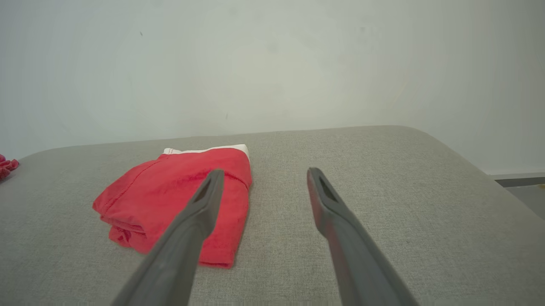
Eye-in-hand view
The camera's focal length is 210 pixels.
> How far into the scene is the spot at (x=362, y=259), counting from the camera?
6 cm from the camera.
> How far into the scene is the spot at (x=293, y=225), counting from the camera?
24 cm from the camera.
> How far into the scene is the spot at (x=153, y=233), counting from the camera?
20 cm from the camera.
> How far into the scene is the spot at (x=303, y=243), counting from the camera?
22 cm from the camera.
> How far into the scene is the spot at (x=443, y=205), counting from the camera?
25 cm from the camera.
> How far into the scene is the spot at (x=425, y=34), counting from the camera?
49 cm from the camera.
